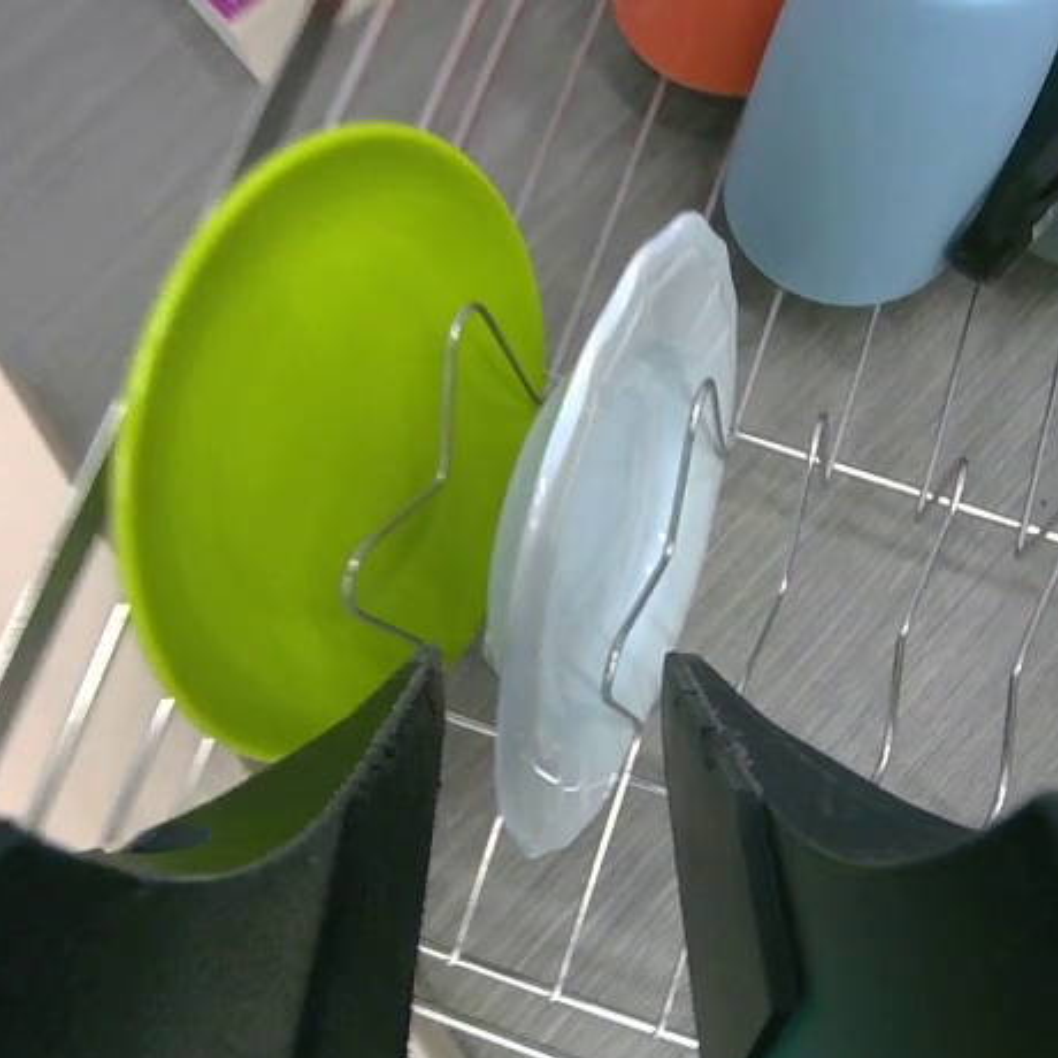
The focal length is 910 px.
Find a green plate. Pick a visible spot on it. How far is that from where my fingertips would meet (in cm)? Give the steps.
Where the fingertips would meet: pixel (561, 667), depth: about 14.9 cm
Green plate: pixel (304, 415), depth: about 19.7 cm
Ahead = object depth - fingertip depth = 19.7 - 14.9 = 4.8 cm
Right of the fingertips: about -5.7 cm
Down from the fingertips: about -4.9 cm
Straight-line distance = sqrt(ahead^2 + right^2 + down^2) = sqrt(4.8^2 + (-5.7)^2 + (-4.9)^2) = 8.9 cm
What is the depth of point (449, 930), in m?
0.287
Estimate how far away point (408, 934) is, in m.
0.104
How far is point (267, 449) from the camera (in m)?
0.188
